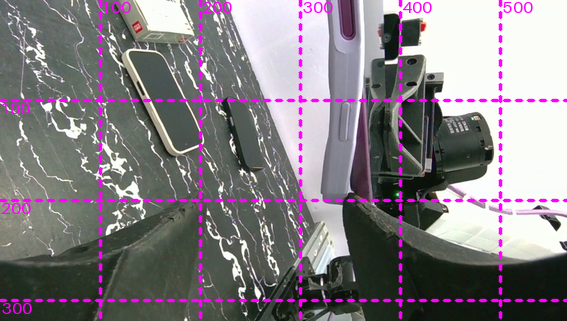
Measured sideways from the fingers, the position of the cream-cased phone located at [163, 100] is 155 mm to the left.
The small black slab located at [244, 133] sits 437 mm from the gripper's fingertips.
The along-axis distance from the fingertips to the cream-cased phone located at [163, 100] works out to 239 mm.
